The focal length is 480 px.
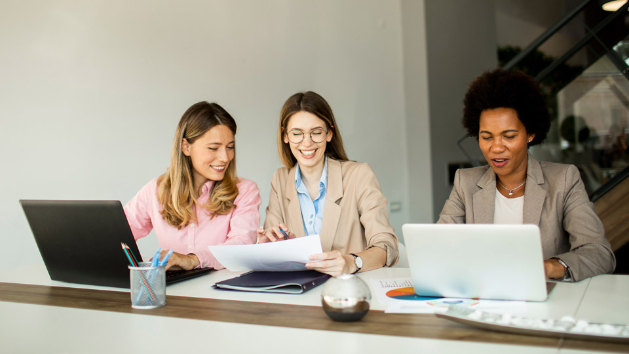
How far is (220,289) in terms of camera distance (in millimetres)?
1461

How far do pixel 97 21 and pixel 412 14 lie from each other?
3648mm

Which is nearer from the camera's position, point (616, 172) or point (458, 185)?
point (458, 185)

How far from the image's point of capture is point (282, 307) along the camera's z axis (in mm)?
1207

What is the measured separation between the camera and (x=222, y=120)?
7.16 ft

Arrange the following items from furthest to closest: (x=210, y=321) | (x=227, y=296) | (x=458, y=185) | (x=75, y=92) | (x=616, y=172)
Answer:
(x=616, y=172) → (x=75, y=92) → (x=458, y=185) → (x=227, y=296) → (x=210, y=321)

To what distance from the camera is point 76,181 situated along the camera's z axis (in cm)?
266

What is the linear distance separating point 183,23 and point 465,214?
2242 millimetres

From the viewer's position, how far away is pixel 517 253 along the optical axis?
3.66ft

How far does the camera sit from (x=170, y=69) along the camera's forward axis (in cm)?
311

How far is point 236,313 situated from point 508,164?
1271mm

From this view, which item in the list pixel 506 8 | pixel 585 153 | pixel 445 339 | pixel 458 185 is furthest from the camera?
pixel 506 8

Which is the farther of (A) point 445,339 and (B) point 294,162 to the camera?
(B) point 294,162

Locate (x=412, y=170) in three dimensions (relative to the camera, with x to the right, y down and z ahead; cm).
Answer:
(112, -8, 548)

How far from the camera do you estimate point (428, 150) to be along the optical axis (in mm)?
5371

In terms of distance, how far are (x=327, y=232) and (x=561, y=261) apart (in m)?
0.97

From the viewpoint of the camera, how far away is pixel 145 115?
2.97 metres

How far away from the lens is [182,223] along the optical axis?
2105mm

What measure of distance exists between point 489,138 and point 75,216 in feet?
5.07

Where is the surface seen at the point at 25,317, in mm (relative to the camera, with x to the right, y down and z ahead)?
(-729, 355, 1213)

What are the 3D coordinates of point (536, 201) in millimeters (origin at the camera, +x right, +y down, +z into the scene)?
(858, 95, 1853)

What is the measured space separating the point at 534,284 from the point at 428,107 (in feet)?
14.4
